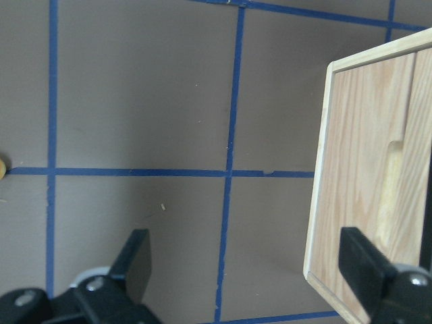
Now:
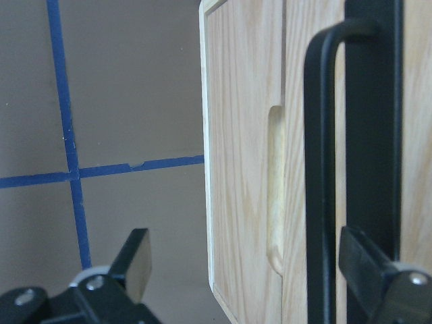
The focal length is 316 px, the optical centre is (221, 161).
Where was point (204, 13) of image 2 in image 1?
[333, 71]
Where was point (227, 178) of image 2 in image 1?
[339, 189]
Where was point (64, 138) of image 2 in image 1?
[227, 148]
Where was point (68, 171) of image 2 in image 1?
[225, 170]
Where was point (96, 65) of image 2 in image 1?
[255, 101]
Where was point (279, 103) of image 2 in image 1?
[398, 139]
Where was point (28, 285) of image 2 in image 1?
[185, 246]
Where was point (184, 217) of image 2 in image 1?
[294, 216]
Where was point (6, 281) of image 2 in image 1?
[173, 240]
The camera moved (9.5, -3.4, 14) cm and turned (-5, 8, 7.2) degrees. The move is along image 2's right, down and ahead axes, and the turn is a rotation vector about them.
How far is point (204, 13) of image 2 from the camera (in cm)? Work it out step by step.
Same point in image 1: (333, 71)
Lens distortion: small
Corrected for the turn = (333, 71) rotated by (5, -8, -7.2) degrees = (274, 34)
Parallax in x = 274 - 204 = 70 px
Pixels from centre = 274 - 221 = 53 px
Depth = (focal length * move right - pixels from centre * move ahead) / parallax = (316 * 9.5 - 53 * 14) / 70 = (3002 - 742) / 70 = 2260 / 70 = 32.3 cm
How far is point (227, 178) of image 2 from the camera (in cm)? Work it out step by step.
Same point in image 1: (339, 189)
Lens distortion: small
Corrected for the turn = (339, 189) rotated by (5, -8, -7.2) degrees = (292, 149)
Parallax in x = 292 - 227 = 65 px
Pixels from centre = 292 - 221 = 71 px
Depth = (focal length * move right - pixels from centre * move ahead) / parallax = (316 * 9.5 - 71 * 14) / 65 = (3002 - 994) / 65 = 2008 / 65 = 30.9 cm
